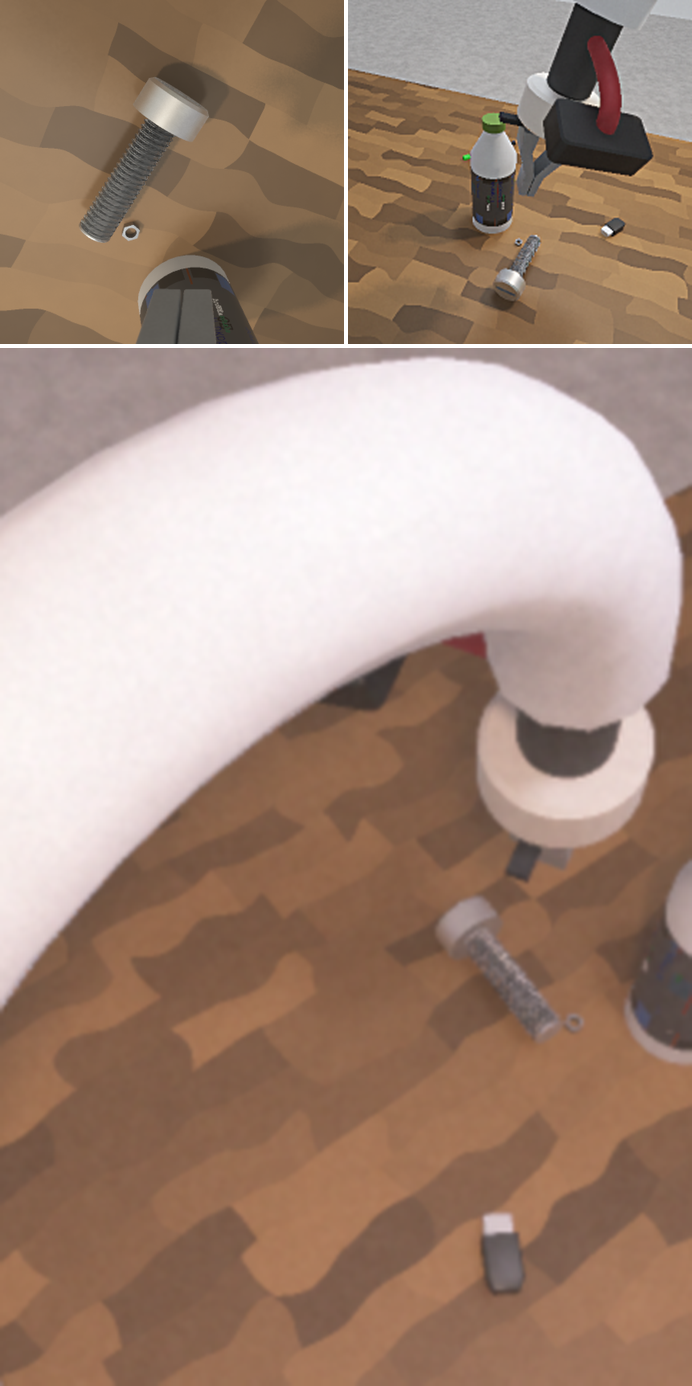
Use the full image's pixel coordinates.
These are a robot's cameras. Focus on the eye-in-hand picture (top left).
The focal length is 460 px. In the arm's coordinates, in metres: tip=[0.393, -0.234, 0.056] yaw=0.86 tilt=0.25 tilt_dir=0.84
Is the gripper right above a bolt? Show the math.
Bolt: at (143, 153)
Where the gripper would land: (143, 179)
Error right in the image ~ 0.000 m
Error up in the image ~ 0.016 m
Image right, in the arm's axes = (cos(yaw), sin(yaw)) = (cos(0.86), sin(0.86)) = (0.652, 0.758)
Image up, in the arm's axes = (-sin(yaw), cos(yaw)) = (-0.758, 0.652)
Move = error right * image right + error up * image up = 0.000 * (0.652, 0.758) + 0.016 * (-0.758, 0.652) = (-0.012, 0.010) m
Goal = tip + move = (0.393, -0.234) + (-0.012, 0.010) = (0.381, -0.224) m
Distance to move = sqrt((-0.012)**2 + 0.010**2) = 0.016 m
Lined up (within 0.02 m)? 0.016 < 0.02, so yes
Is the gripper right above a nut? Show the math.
Nut: at (130, 236)
Where the gripper would land: (143, 179)
Error right in the image ~ -0.008 m
Error up in the image ~ -0.045 m
Image right, in the arm's axes = (cos(yaw), sin(yaw)) = (cos(0.86), sin(0.86)) = (0.652, 0.758)
Image up, in the arm's axes = (-sin(yaw), cos(yaw)) = (-0.758, 0.652)
Move = error right * image right + error up * image up = -0.008 * (0.652, 0.758) + (-0.045) * (-0.758, 0.652) = (0.029, -0.035) m
Goal = tip + move = (0.393, -0.234) + (0.029, -0.035) = (0.422, -0.269) m
Distance to move = sqrt(0.029**2 + (-0.035)**2) = 0.045 m
Lined up (within 0.02 m)? 0.045 >= 0.02, so no
